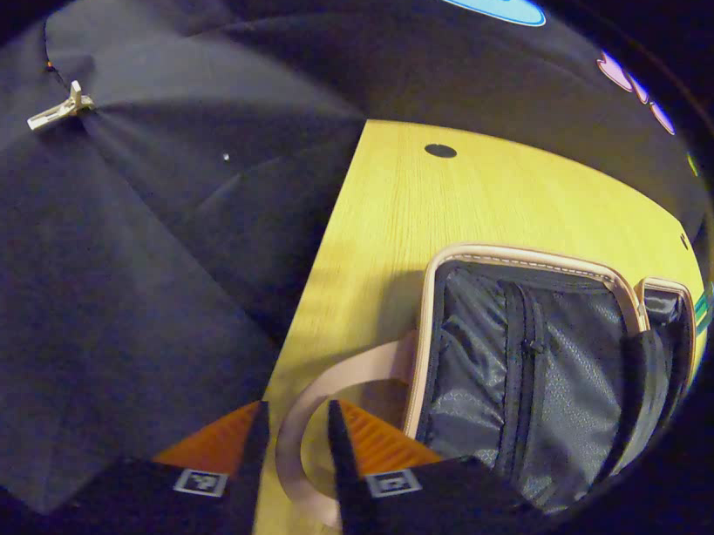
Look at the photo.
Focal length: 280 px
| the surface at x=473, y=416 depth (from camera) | 14 centimeters. |
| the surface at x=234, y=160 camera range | 44 centimeters. |
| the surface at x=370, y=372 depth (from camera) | 17 centimeters. |
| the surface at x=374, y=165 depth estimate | 42 centimeters. |
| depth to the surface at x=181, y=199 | 37 centimeters. |
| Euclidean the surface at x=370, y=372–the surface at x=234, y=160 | 45 centimeters. |
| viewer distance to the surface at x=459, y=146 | 46 centimeters. |
